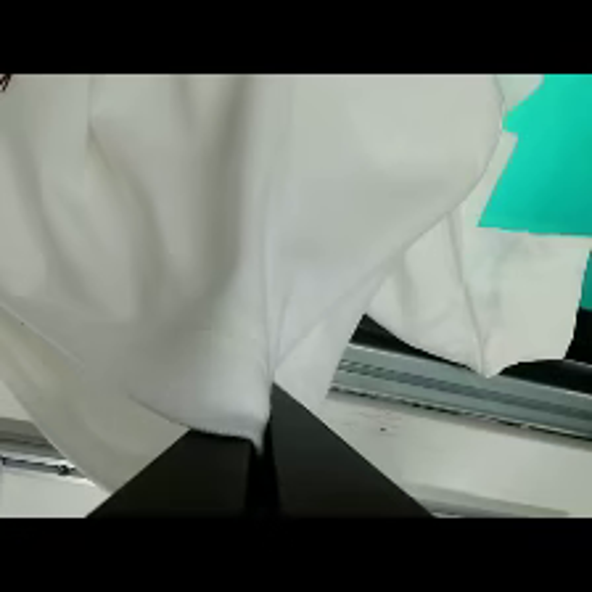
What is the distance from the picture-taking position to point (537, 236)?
405 mm

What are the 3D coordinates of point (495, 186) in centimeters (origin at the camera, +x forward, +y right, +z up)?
(38.8, 15.3, 9.1)

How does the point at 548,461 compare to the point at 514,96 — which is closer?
the point at 514,96

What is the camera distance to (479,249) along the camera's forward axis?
40.0cm

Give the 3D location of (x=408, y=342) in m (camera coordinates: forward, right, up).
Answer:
(0.415, 0.104, -0.009)

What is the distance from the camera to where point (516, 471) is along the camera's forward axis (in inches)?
19.13

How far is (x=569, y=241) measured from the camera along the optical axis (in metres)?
0.41

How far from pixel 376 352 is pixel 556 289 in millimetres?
131

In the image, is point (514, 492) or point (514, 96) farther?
point (514, 492)

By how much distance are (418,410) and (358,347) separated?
0.07 m

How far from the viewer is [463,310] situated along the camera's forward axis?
16.11 inches

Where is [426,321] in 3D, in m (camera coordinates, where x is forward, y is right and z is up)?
(0.407, 0.115, 0.005)

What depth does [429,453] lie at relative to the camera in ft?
1.54

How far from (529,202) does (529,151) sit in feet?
0.10

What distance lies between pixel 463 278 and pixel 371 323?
0.07 metres

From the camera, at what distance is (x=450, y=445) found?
46.9 centimetres

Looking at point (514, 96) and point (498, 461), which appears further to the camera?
point (498, 461)

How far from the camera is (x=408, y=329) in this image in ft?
1.34

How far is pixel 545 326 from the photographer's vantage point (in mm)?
432

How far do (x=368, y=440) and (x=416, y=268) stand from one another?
0.14m

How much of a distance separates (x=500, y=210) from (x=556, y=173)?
1.58 inches
